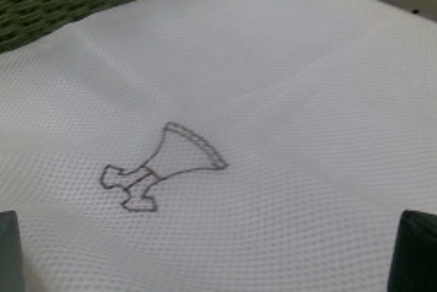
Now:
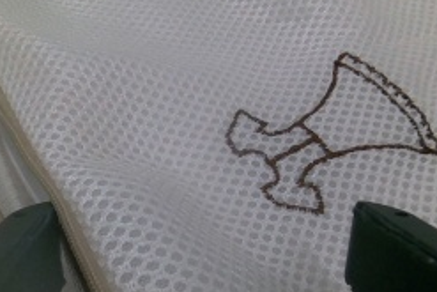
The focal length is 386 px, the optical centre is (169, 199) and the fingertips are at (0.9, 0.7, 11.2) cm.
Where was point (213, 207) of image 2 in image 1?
[92, 218]
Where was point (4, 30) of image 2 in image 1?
out of view
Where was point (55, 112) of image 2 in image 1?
out of view
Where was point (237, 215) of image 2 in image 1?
[107, 219]
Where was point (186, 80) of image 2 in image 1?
[73, 154]
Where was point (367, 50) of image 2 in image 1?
[180, 119]
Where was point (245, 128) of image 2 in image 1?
[110, 174]
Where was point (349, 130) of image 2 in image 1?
[171, 164]
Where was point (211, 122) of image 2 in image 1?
[90, 174]
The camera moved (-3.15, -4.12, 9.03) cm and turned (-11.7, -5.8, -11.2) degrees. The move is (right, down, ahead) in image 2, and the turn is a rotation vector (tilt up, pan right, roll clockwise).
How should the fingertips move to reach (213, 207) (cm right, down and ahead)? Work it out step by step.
Match in image 1: (92, 218)
Lens distortion: small
Corrected for the turn = (92, 218) rotated by (11.7, 5.8, 11.2) degrees = (137, 128)
Shift in y = 128 - 207 = -79 px
Pixels from centre = 128 - 199 = -71 px
Depth = (focal length * move down - pixels from centre * move ahead) / shift = (386 * (-4.12) - (-71) * 9.03) / (-79) = (-1590.32 - (-641.13)) / (-79) = -949.19 / (-79) = 12.0 cm
Right of the camera = (x - centre x) * depth / focal length = (213 - 169) * 12.0 / 386 = 1.4 cm
Down from the camera = (y - centre y) * depth / focal length = (207 - 199) * 12.0 / 386 = 0.2 cm
From the fingertips = (right, down, depth) - fingertips = (1.4, 0.2, 12.0) - (0.9, 0.7, 11.2) = (0.5, -0.5, 0.8) cm
Between the fingers? maybe
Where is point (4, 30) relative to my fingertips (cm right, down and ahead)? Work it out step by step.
Match in image 1: out of view, so can't triangulate
Depth: about 14.1 cm
Right of the camera = (x - centre x) * depth / focal length = (4 - 169) * 14.1 / 386 = -6.0 cm
Down from the camera = (y - centre y) * depth / focal length = (30 - 199) * 14.1 / 386 = -6.2 cm
From the fingertips = (right, down, depth) - fingertips = (-6.0, -6.2, 14.1) - (0.9, 0.7, 11.2) = (-6.9, -6.9, 2.9) cm
Between the fingers? no
